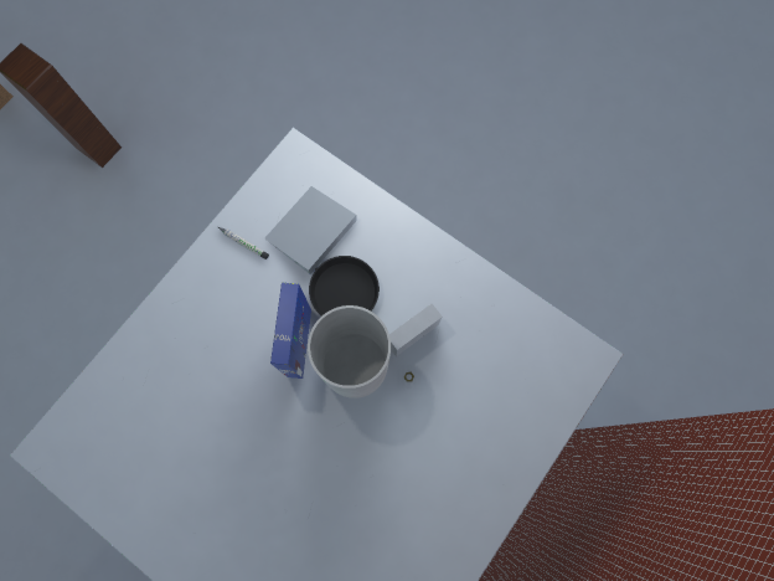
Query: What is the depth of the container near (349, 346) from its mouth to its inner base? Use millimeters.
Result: roughly 201 mm
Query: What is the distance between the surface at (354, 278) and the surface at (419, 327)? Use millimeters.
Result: roughly 168 mm
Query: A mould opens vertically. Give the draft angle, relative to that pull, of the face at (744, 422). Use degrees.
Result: roughly 0°
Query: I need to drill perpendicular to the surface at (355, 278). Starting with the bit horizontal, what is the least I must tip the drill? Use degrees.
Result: roughly 90°
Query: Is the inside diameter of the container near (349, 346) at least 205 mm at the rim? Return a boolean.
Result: false
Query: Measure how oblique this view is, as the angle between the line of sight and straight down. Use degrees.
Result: roughly 14°
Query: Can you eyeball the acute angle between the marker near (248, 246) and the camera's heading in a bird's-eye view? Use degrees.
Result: roughly 61°
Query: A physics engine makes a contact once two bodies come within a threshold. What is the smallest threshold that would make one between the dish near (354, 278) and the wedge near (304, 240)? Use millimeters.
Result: roughly 9 mm
